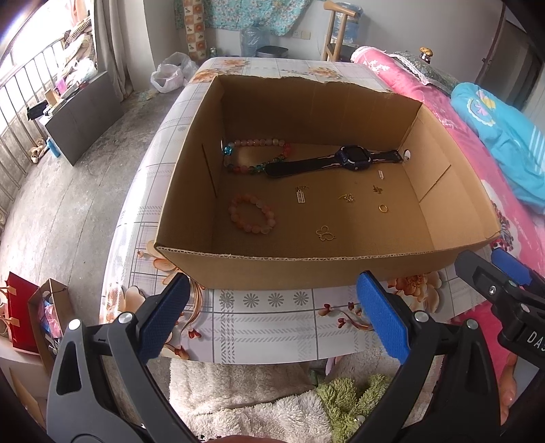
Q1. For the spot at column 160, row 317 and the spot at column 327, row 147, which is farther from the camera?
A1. spot at column 327, row 147

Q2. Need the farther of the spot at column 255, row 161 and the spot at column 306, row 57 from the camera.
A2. spot at column 306, row 57

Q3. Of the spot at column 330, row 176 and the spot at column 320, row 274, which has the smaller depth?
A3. spot at column 320, row 274

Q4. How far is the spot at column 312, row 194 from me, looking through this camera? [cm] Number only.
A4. 25.6

